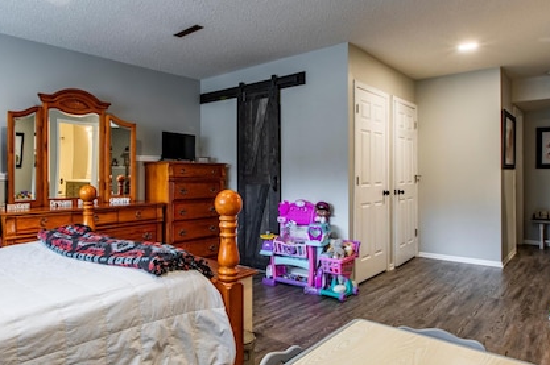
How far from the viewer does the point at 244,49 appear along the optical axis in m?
4.03

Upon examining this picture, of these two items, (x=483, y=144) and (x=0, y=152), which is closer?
(x=0, y=152)

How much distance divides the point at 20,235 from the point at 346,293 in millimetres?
2965

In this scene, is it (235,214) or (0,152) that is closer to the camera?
(235,214)

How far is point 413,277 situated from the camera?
461cm

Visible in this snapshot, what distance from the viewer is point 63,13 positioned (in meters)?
2.91

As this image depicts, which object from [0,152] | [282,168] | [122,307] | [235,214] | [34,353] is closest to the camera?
[34,353]

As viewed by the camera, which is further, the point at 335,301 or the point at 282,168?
the point at 282,168

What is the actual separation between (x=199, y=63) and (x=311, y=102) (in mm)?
1402

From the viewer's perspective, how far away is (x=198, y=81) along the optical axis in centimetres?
524

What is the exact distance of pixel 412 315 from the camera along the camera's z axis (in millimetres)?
3371

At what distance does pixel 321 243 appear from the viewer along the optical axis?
3876mm

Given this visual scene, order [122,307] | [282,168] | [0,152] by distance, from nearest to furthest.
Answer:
[122,307] < [0,152] < [282,168]

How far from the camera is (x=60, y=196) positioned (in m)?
3.59

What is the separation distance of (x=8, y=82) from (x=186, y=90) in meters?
2.20

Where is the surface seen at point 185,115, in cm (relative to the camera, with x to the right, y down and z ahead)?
(-121, -90, 506)

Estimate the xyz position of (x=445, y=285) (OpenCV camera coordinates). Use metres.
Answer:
(1.73, 1.06, 4.32)

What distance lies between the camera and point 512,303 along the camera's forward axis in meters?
3.77

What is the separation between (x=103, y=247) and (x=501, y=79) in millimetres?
5131

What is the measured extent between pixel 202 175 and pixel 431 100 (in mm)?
3319

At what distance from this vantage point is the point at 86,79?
3939 millimetres

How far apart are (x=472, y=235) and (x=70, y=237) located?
4.89 metres

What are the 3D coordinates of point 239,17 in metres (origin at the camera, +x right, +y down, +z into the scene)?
(-0.31, -1.37, 3.20)
